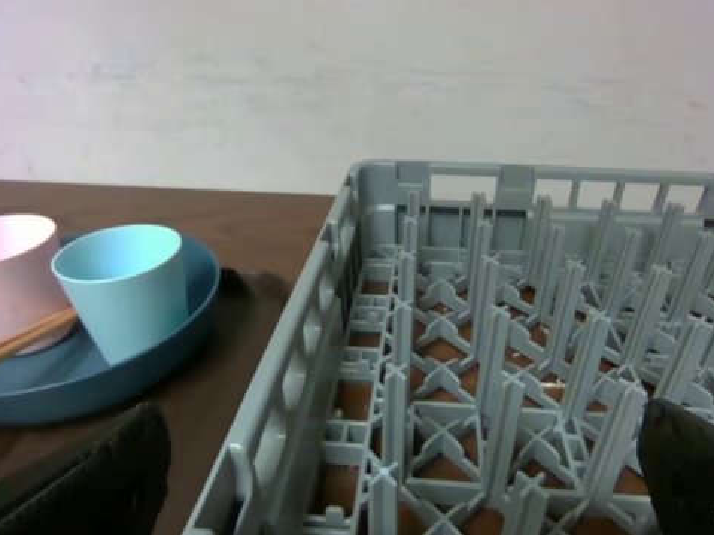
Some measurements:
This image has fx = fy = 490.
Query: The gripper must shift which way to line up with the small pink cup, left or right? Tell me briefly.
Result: Left!
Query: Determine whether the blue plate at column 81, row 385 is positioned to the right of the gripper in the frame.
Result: Nope.
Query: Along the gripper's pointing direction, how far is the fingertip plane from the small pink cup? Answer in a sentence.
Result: That'd be 0.201 meters.
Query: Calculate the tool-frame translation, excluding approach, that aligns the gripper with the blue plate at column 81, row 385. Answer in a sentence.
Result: Move the gripper 0.179 meters left and 0.104 meters down.
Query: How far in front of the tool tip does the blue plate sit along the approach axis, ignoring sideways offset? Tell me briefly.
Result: 0.148 meters forward.
